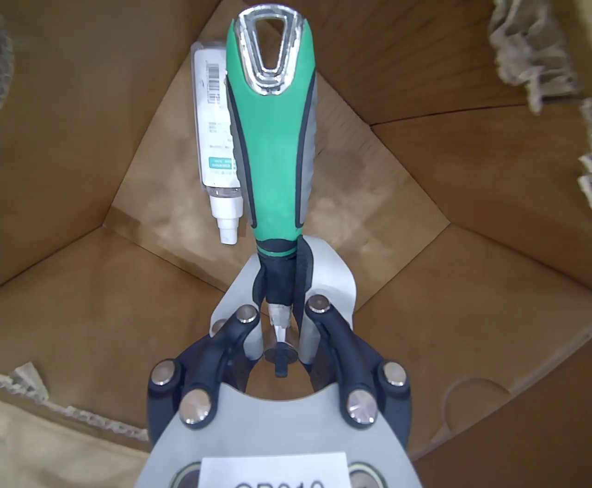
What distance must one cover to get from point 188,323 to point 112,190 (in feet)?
0.431

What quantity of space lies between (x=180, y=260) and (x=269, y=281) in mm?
154

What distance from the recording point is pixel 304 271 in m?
0.098

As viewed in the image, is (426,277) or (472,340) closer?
(472,340)

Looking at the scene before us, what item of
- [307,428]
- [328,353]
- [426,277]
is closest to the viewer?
[307,428]

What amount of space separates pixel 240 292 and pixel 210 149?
4.52 inches

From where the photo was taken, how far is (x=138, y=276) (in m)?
0.195

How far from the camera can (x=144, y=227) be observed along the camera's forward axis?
0.212m

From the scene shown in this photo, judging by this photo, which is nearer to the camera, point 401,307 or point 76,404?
point 76,404

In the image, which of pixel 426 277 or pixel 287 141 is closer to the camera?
pixel 287 141

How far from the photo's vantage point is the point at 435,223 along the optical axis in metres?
0.252

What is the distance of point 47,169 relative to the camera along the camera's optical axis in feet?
0.340

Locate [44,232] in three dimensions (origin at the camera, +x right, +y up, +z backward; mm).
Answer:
(-154, 9, -132)

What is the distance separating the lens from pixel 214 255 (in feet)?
0.772

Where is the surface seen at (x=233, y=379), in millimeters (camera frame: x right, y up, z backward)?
(-19, -45, -76)

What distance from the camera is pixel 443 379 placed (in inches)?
7.19

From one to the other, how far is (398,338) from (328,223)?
14.1 centimetres

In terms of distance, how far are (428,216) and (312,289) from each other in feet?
0.728

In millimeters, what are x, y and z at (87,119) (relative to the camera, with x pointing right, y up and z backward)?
(-104, 66, -107)

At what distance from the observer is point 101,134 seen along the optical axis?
127 millimetres

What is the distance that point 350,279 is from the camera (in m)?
0.094

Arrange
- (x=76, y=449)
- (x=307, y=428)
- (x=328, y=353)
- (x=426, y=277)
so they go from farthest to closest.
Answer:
(x=426, y=277) → (x=76, y=449) → (x=328, y=353) → (x=307, y=428)

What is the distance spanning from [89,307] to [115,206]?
9.6 centimetres
